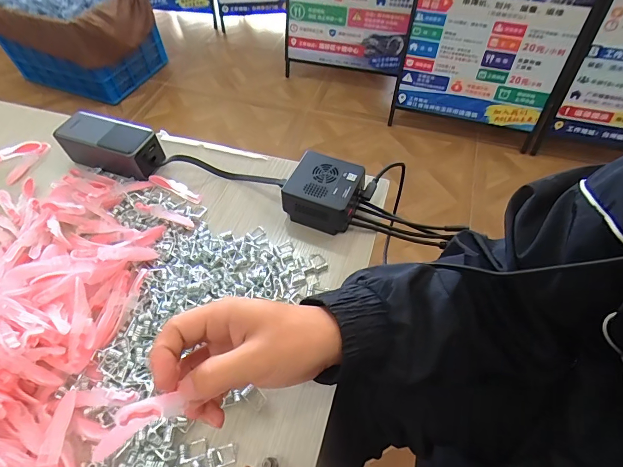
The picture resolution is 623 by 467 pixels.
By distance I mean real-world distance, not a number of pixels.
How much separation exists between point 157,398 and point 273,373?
77mm

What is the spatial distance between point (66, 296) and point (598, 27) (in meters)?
1.916

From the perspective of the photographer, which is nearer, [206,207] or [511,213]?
[511,213]

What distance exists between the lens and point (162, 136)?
1.742ft

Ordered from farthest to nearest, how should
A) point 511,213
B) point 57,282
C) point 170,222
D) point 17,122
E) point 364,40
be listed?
point 364,40 → point 17,122 → point 170,222 → point 57,282 → point 511,213

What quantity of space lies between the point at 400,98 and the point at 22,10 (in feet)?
5.262

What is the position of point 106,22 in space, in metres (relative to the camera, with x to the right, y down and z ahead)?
(-0.856, -0.883, 1.509)

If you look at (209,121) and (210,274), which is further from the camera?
(209,121)

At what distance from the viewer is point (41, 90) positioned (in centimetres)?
178.9

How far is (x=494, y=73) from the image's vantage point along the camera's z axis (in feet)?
5.046

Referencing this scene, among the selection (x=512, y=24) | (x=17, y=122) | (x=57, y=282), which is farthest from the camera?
(x=512, y=24)

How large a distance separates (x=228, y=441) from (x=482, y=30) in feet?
5.989

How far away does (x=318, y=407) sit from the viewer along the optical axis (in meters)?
0.313

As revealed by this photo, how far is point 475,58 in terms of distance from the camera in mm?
1580

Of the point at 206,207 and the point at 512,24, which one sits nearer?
the point at 206,207

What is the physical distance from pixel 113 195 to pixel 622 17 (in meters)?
1.863

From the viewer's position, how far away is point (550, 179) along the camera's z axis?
329 mm

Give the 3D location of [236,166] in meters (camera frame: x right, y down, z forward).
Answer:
(-0.103, -0.091, 0.494)

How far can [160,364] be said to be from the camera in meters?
0.234

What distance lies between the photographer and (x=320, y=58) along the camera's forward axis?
5.871ft

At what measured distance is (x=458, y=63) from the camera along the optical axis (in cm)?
157.8

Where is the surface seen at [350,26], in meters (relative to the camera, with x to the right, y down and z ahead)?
(0.185, -0.980, 1.713)

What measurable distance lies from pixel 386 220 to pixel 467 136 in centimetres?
141.3
